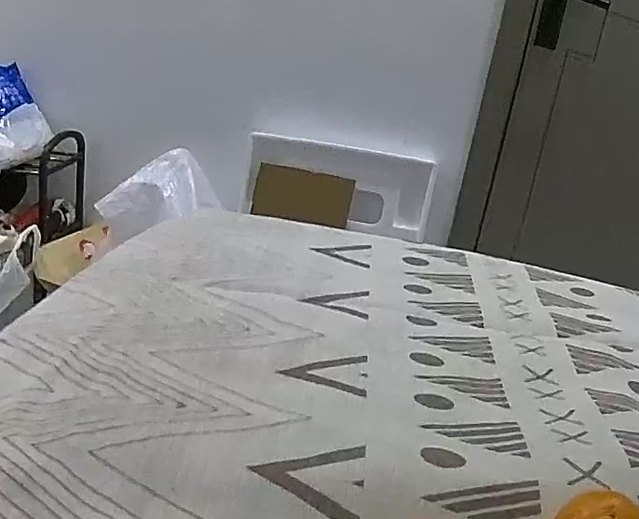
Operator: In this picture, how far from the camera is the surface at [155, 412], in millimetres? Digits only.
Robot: 279
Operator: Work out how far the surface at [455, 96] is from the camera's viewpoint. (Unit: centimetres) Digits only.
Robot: 162.7
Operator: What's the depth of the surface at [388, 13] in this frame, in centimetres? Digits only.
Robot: 158.9
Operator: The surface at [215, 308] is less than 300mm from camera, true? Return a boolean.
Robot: False
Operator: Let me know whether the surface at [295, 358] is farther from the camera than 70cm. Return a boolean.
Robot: False
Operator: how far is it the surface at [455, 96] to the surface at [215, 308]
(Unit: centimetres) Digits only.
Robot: 136.7
